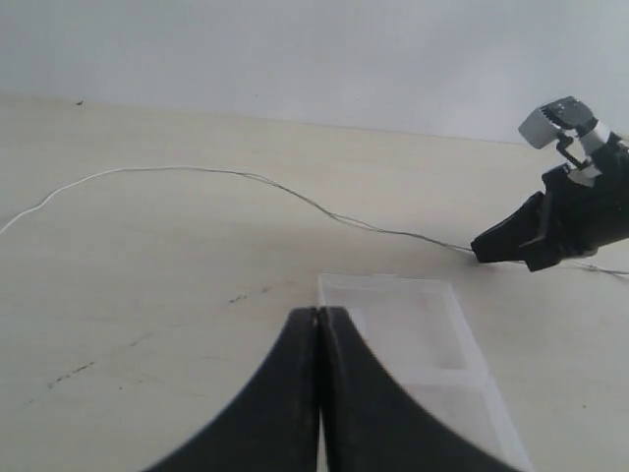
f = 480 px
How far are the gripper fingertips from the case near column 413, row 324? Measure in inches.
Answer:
10.8 inches
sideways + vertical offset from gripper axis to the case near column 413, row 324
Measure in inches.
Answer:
3.0 inches to the right / 5.6 inches down
